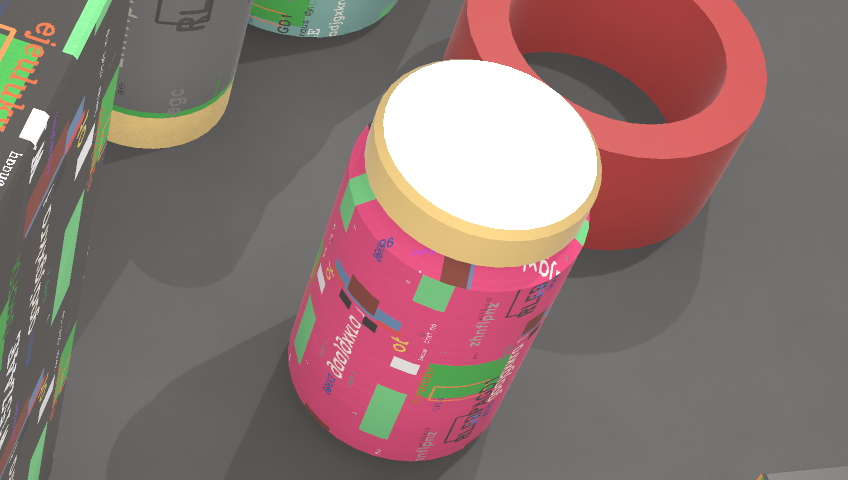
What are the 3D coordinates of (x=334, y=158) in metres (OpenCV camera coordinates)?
(-0.030, -0.027, 0.586)

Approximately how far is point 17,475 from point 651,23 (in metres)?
0.302

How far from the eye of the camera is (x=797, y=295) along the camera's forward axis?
0.600 meters

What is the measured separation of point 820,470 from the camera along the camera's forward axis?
464 mm

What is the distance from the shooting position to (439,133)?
0.451 meters

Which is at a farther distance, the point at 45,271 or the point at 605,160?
the point at 605,160

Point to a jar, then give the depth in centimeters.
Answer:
(442, 257), 44.7 centimeters

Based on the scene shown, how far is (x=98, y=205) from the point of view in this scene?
55.0 cm

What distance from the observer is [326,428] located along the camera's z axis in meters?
0.513

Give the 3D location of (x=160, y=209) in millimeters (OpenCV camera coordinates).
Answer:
(-83, -10, 555)

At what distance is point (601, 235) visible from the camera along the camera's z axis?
0.584 meters

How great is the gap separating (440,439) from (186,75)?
0.139 meters

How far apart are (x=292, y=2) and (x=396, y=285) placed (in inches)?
6.74

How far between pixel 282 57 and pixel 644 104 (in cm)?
13.3

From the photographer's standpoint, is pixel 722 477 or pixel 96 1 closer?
pixel 96 1

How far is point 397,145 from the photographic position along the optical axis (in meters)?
0.444

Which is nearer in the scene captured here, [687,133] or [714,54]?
[687,133]

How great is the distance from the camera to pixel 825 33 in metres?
0.688
